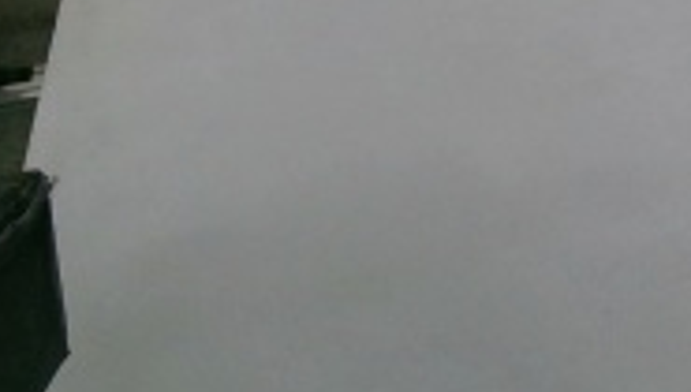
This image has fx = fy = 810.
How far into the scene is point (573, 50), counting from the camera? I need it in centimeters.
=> 19.8cm
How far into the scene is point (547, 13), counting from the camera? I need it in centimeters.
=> 20.8cm
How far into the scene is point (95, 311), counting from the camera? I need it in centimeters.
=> 15.7cm
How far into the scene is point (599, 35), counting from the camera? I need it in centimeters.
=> 20.1cm
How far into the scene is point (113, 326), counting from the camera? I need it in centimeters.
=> 15.5cm
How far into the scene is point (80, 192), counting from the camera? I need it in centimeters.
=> 17.8cm
